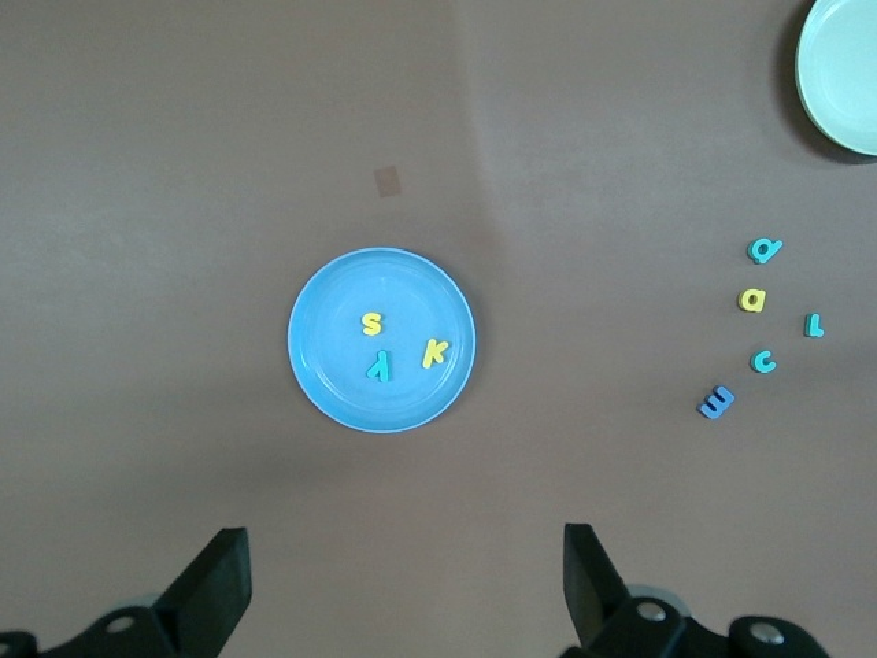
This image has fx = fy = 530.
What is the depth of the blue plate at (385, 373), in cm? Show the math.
Physical size ~ 19.7 cm
Opposite edges: (288, 340), (474, 340)
Apparent size = 474 - 288 = 186 px
Depth = focal length * physical size / apparent size = 530 * 19.7 / 186 = 56.1 cm
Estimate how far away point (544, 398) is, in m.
0.597
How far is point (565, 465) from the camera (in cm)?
60.8
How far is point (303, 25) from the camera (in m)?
0.539
